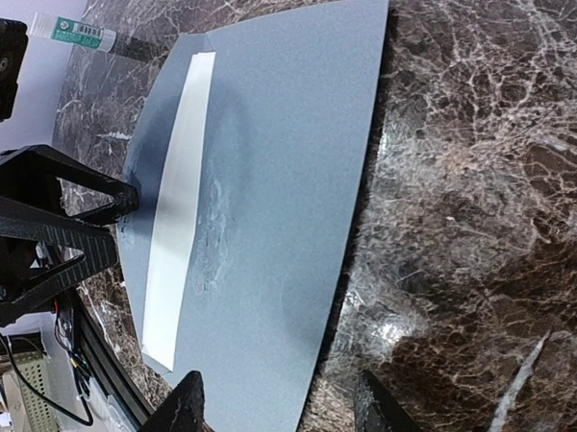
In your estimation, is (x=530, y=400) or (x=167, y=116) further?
(x=167, y=116)

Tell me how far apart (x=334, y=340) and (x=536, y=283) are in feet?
0.238

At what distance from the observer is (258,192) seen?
138 mm

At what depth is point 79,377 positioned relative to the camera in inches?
12.78

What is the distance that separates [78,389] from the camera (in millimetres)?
328

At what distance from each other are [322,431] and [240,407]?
4.7cm

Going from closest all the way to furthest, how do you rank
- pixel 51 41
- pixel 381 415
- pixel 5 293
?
pixel 381 415
pixel 5 293
pixel 51 41

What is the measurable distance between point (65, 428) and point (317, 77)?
2.562ft

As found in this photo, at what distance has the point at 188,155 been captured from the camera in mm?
171

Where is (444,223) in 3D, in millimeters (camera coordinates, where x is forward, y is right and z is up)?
(92, 47, -2)

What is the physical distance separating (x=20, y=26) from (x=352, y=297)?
19.7cm

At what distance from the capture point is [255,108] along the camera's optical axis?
0.140 meters

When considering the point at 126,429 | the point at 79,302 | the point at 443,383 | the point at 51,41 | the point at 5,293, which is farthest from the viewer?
the point at 51,41

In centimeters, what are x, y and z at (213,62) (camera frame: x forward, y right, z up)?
(16.1, -3.9, 8.2)

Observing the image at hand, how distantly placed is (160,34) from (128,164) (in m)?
0.101

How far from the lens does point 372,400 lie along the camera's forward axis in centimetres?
7.3

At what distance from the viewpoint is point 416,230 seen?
9.8cm

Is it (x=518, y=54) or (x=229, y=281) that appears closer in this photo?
(x=518, y=54)

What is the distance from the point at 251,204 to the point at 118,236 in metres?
0.138

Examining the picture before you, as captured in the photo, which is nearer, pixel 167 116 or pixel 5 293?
pixel 5 293

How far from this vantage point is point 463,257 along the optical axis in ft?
0.290

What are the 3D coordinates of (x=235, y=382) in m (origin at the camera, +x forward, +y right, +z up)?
(0.146, -0.026, -0.082)

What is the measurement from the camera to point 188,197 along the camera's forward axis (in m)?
0.170
